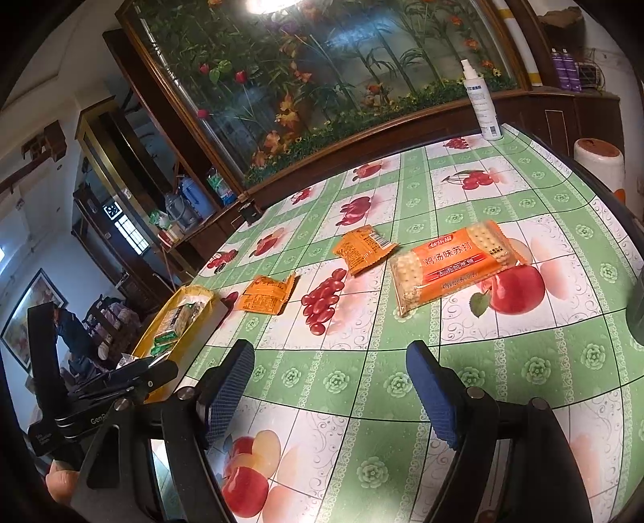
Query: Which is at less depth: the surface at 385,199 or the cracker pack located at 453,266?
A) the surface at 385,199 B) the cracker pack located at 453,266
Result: B
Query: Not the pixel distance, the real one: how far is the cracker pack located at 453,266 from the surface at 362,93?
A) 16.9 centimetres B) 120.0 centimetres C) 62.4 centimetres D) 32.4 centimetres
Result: B
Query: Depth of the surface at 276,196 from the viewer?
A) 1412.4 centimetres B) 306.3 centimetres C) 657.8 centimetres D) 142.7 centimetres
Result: D
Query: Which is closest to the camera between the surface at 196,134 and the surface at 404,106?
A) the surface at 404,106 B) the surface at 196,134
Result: A
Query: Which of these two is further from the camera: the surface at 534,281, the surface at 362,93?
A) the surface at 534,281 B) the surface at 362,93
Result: B
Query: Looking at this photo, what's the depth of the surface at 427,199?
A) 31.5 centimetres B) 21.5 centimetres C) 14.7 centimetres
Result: A
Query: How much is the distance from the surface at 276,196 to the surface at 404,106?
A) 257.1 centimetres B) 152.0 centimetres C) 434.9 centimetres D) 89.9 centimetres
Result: D
